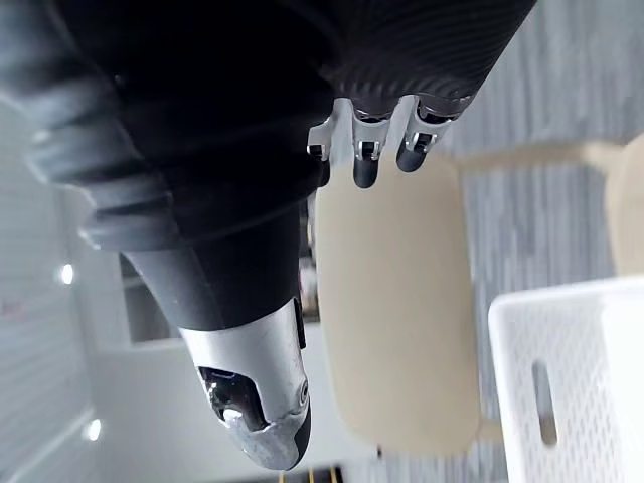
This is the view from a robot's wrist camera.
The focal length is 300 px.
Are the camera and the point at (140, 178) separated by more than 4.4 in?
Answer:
Nope
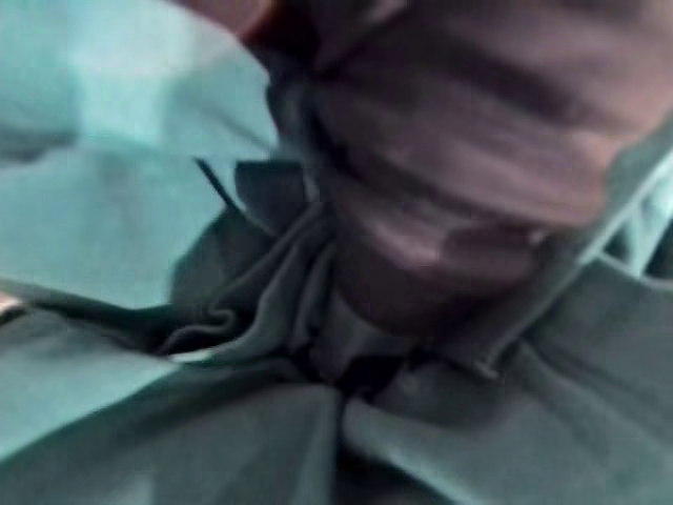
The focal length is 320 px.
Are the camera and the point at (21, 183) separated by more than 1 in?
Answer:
Yep
